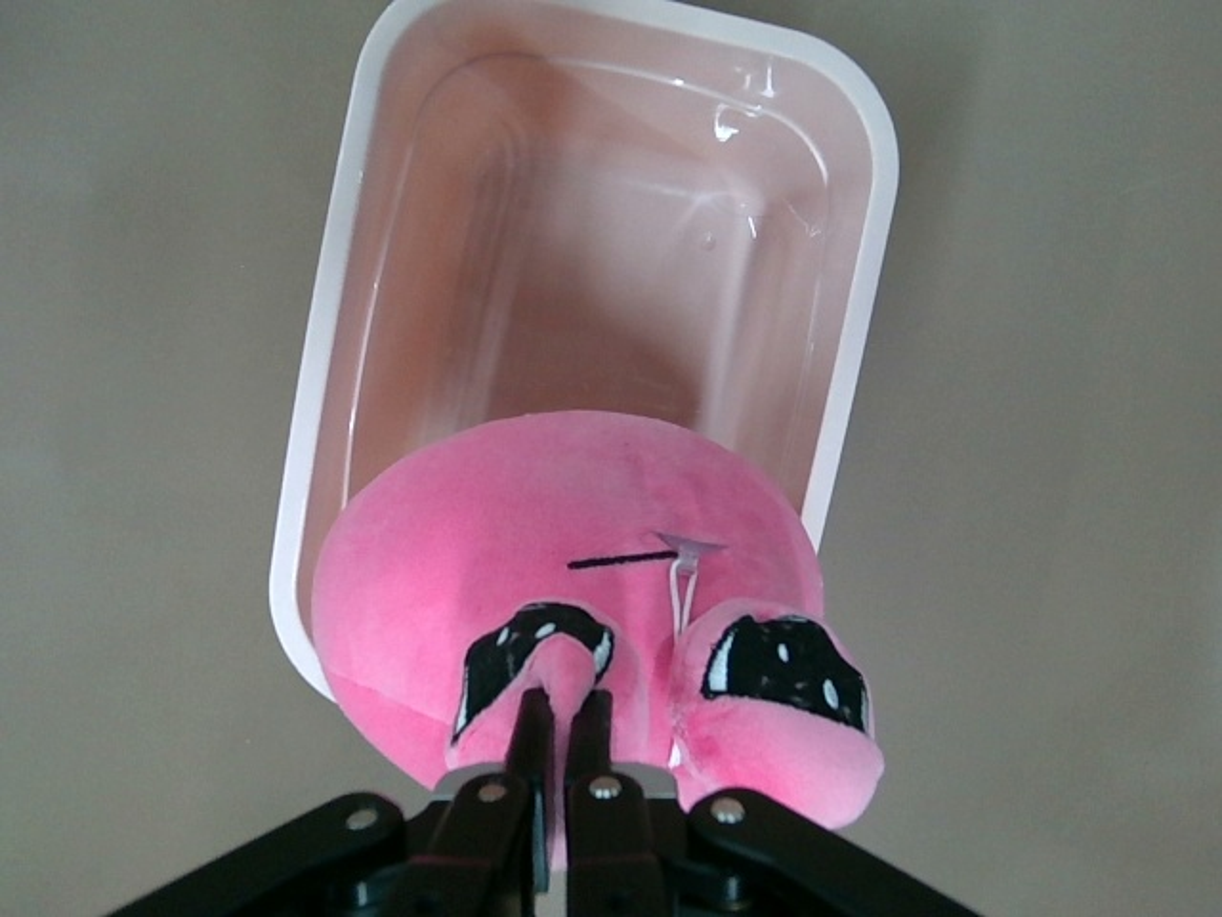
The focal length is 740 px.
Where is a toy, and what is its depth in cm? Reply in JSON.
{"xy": [566, 553], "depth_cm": 20.0}
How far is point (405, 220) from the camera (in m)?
0.378
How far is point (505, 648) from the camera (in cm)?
16.2
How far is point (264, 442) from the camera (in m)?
0.453
